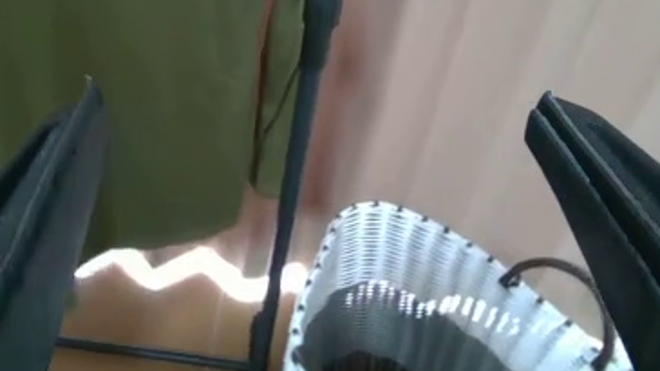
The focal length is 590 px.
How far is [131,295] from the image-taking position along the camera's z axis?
1.172 m

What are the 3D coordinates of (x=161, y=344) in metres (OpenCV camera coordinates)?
(-0.324, 0.305, 1.128)

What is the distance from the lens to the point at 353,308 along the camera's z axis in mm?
899

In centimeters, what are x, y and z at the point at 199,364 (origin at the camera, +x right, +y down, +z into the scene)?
(-24.7, 33.6, 111.4)

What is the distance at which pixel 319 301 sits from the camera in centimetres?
82.7

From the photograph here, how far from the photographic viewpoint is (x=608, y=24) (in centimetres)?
83.4

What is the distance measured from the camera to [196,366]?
1.110m

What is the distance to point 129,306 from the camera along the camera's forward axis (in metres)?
1.158

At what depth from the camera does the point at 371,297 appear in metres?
0.910

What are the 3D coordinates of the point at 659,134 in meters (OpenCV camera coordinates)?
(0.503, -0.079, 0.941)

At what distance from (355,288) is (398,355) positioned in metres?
0.141

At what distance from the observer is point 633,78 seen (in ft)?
2.899

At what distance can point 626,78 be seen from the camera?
885 mm
